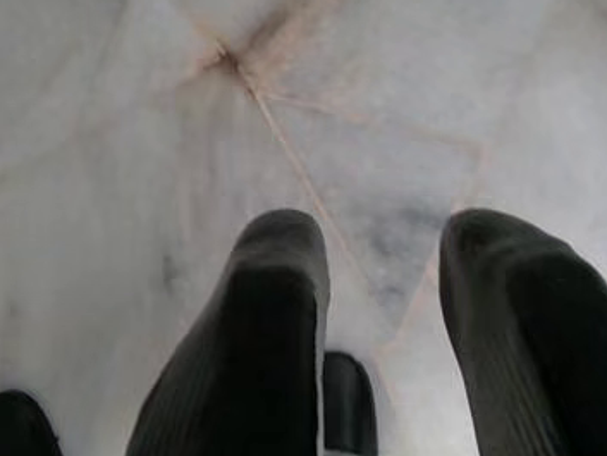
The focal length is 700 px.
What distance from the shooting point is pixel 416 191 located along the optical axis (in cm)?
66.6

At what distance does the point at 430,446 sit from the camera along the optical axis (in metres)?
0.642

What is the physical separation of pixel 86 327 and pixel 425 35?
435 millimetres

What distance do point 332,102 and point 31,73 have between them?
1.015 ft

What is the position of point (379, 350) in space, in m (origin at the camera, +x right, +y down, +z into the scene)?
(0.069, 0.112, 0.653)

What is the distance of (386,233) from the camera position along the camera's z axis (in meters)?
0.663

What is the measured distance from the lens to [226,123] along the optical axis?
26.81 inches

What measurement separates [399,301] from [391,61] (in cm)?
23.3

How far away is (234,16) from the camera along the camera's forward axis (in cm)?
69.1

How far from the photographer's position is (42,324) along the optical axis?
0.671 metres

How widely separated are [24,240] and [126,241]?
10.2 centimetres

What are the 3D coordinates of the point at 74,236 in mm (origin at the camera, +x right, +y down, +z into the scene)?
(-224, 8, 678)

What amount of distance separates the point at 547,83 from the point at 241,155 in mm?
305

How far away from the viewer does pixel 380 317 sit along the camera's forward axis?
656 mm

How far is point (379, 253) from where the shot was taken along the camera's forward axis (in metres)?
0.662

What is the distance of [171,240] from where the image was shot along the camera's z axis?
673 mm

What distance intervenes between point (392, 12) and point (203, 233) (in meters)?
0.287

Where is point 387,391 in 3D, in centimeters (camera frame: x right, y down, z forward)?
(7.7, 14.9, 64.9)
